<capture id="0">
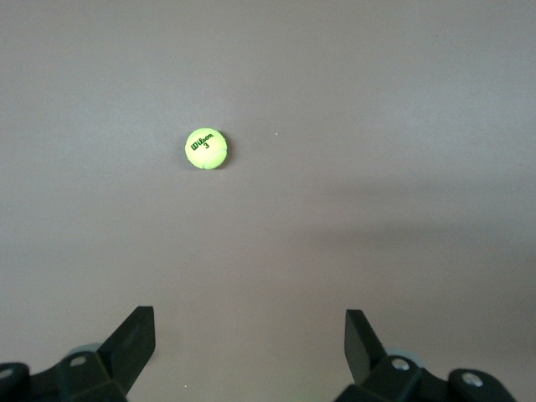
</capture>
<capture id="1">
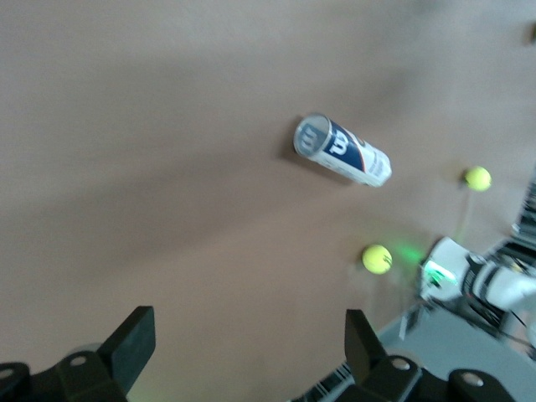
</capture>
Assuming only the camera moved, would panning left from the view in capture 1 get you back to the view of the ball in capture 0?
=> no
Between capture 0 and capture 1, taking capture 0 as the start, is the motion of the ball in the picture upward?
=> no
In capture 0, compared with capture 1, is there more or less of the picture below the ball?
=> more
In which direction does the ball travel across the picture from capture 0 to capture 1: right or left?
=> right
